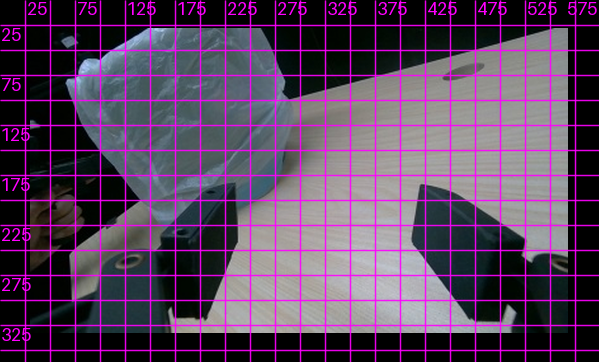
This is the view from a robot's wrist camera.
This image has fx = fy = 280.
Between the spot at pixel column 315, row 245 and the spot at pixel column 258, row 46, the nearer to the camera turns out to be the spot at pixel column 315, row 245.
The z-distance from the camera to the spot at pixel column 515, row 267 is 6.6 cm.
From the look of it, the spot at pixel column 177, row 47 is 26.9 cm from the camera.
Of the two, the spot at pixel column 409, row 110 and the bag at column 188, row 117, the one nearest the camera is the bag at column 188, row 117.
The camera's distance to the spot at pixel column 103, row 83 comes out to 26.7 cm.
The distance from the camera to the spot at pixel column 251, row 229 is 29.6 cm.
